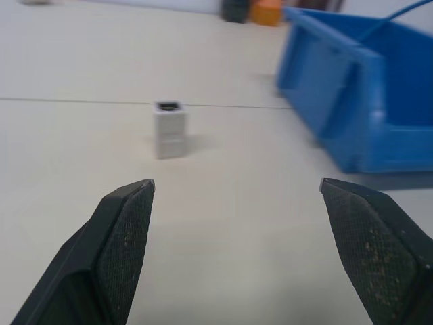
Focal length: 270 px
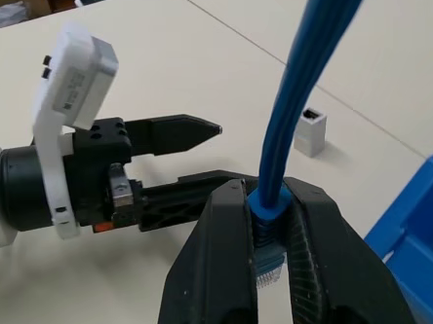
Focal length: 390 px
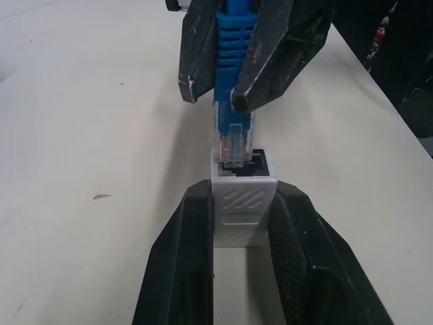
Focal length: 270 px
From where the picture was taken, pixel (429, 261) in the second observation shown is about 17.7 centimetres away.
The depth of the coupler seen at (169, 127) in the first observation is 17.0 centimetres.
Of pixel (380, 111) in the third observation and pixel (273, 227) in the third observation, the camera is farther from pixel (380, 111) in the third observation.
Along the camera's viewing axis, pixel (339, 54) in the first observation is 19.0 centimetres out.
